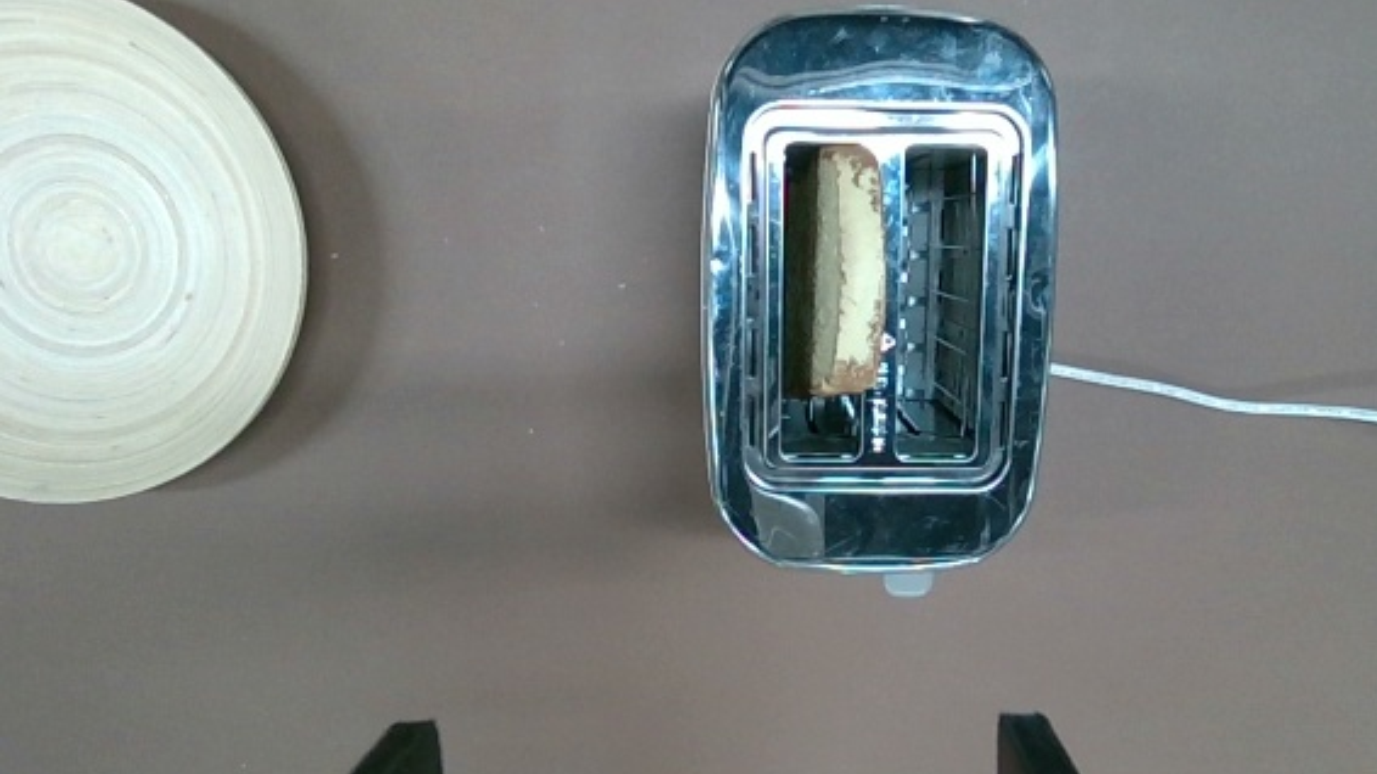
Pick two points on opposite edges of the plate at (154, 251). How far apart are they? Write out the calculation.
Physical size ≈ 27.3 cm
Edges: (153, 15), (153, 485)
Size in pixels = 485 - 15 = 470 px
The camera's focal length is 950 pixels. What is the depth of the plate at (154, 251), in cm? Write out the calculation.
Depth = focal length · physical size / size in pixels = 950 · 27.3 / 470 = 55.2 cm
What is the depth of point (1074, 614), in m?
0.624
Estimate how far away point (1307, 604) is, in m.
0.626
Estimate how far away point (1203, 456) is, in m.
0.608
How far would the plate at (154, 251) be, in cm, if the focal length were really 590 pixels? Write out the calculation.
Depth = focal length · physical size / size in pixels = 590 · 27.3 / 470 = 34.3 cm
